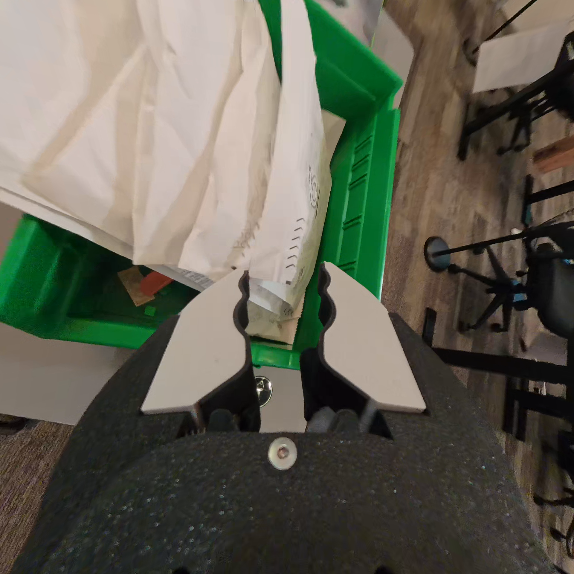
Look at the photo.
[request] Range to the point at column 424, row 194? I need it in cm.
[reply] Around 162.3 centimetres.
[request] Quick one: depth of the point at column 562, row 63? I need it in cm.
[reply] Close to 158.6 centimetres.
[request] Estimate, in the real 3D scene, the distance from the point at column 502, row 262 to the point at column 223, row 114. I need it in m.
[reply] About 2.593 metres, straight-line.
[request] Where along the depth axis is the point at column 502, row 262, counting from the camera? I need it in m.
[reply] 1.985 metres, roughly.
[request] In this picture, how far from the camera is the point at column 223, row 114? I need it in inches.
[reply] Somewhere near 5.1 inches.
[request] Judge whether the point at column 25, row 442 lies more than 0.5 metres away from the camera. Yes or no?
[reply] Yes
